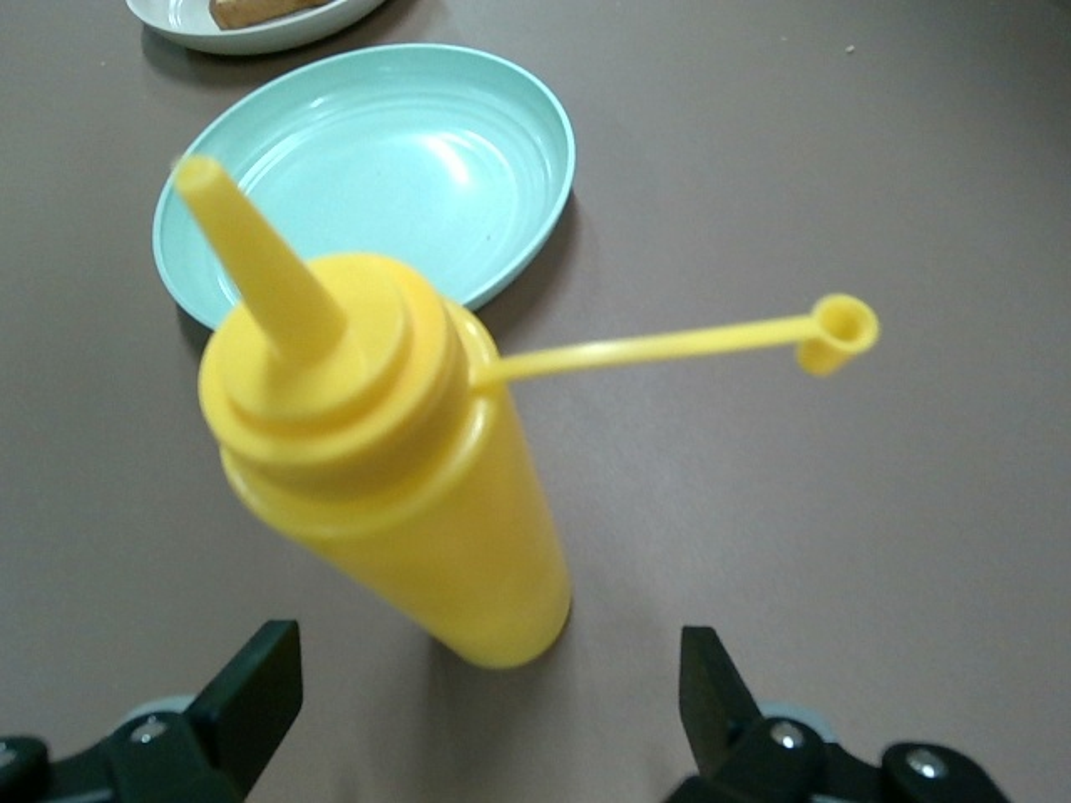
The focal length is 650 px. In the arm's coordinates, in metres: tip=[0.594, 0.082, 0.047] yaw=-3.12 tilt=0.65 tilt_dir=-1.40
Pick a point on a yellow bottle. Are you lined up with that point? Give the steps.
Yellow bottle: at (362, 444)
Where the gripper would land if it went straight down: (497, 640)
Error right in the image ≈ -0.001 m
Error up in the image ≈ 0.008 m
Image right, in the arm's axes = (cos(yaw), sin(yaw)) = (cos(-3.12), sin(-3.12)) = (-1.000, -0.022)
Image up, in the arm's axes = (-sin(yaw), cos(yaw)) = (0.022, -1.000)
Move = error right * image right + error up * image up = -0.001 * (-1.000, -0.022) + 0.008 * (0.022, -1.000) = (0.001, -0.008) m
Goal = tip + move = (0.594, 0.082) + (0.001, -0.008) = (0.595, 0.074) m
Distance to move = sqrt(0.001^2 + (-0.008)^2) = 0.008 m
Lined up (within 0.02 m)? 0.008 < 0.02, so yes
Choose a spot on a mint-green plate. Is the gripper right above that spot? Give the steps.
Mint-green plate: at (422, 154)
Where the gripper would land if it went straight down: (497, 640)
Error right in the image ≈ -0.051 m
Error up in the image ≈ 0.250 m
Image right, in the arm's axes = (cos(yaw), sin(yaw)) = (cos(-3.12), sin(-3.12)) = (-1.000, -0.022)
Image up, in the arm's axes = (-sin(yaw), cos(yaw)) = (0.022, -1.000)
Move = error right * image right + error up * image up = -0.051 * (-1.000, -0.022) + 0.250 * (0.022, -1.000) = (0.056, -0.249) m
Goal = tip + move = (0.594, 0.082) + (0.056, -0.249) = (0.650, -0.167) m
Distance to move = sqrt(0.056^2 + (-0.249)^2) = 0.255 m
Lined up (within 0.02 m)? 0.255 >= 0.02, so no
